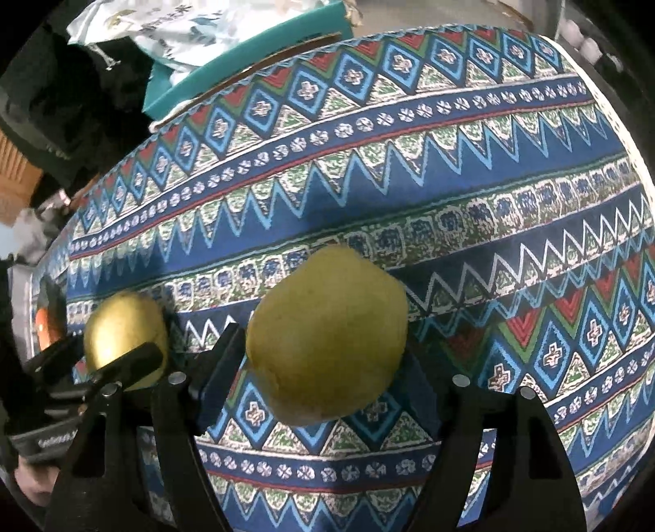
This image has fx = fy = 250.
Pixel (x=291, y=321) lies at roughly 0.091m from the camera.
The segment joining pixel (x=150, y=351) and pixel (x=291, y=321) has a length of 0.102m.
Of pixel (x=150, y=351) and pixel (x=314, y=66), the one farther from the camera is pixel (x=314, y=66).
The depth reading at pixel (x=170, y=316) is 0.175m.
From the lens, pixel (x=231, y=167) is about 0.176m away.
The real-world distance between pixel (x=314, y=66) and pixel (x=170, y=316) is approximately 0.228m.
